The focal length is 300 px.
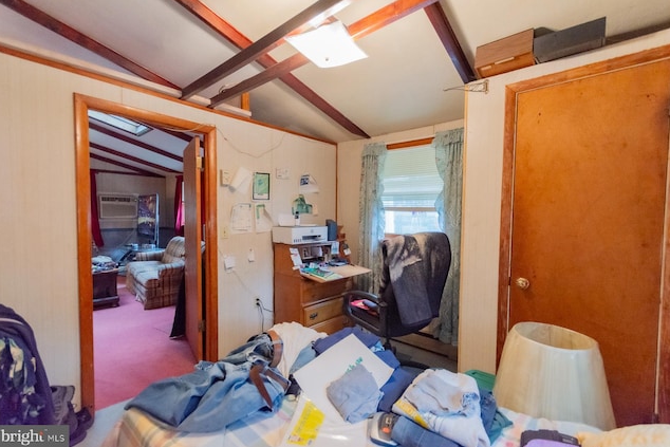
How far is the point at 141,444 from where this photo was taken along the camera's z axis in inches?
36.9

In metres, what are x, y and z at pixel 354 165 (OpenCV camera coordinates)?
(0.23, -0.69, 3.48)

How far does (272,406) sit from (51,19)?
9.54 ft

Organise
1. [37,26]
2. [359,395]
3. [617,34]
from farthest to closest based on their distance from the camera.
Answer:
[37,26], [617,34], [359,395]

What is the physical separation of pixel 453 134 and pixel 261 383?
8.18 ft

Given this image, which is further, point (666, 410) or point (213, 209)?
point (213, 209)

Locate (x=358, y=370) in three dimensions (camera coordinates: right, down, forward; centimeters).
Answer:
(10, 59, 119)

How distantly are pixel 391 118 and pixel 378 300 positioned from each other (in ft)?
5.86

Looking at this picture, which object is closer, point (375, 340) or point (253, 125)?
point (375, 340)

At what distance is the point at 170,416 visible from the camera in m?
0.95

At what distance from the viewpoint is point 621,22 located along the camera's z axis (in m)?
1.51

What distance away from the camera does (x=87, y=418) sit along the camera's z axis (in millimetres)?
1853

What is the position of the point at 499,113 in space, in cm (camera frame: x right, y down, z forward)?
(95, -63, 170)

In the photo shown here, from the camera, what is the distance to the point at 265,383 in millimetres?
1078

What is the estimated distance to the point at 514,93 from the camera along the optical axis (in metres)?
1.65

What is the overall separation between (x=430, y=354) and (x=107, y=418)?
2.55 meters

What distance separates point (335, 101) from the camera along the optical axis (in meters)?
2.82

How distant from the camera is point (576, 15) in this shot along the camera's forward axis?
5.07 ft

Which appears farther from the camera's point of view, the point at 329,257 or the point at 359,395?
the point at 329,257

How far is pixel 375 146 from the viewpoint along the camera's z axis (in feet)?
10.6

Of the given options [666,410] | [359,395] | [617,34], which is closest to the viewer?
[359,395]

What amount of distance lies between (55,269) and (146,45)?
175cm

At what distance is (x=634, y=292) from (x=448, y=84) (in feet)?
5.78
